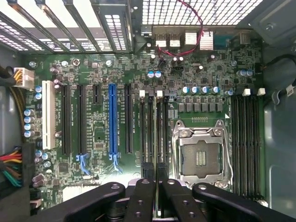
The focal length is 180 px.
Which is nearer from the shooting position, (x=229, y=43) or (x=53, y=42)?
(x=53, y=42)

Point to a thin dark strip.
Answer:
[157, 172]

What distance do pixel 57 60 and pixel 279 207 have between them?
13.60 inches

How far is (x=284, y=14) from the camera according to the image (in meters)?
0.165

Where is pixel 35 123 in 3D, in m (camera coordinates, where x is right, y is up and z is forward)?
(-0.148, -0.014, 0.238)

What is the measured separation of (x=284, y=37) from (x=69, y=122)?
0.876ft

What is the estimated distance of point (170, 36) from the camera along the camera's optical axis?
0.230 meters

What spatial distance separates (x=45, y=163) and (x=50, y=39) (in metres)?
0.154

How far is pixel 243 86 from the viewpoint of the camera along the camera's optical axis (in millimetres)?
251

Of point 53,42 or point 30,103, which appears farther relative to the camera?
point 30,103

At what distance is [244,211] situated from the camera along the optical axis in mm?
79

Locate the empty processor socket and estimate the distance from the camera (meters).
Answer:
(201, 155), 0.245 meters

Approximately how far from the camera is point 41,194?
238 mm

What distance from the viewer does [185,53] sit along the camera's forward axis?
0.765 ft

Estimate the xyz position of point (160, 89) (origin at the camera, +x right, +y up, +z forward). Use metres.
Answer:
(0.017, 0.032, 0.242)

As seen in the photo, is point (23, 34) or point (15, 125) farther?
point (15, 125)

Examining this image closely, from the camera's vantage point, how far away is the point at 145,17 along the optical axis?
194 millimetres

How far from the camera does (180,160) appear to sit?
24.2cm

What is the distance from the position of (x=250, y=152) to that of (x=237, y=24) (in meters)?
0.166
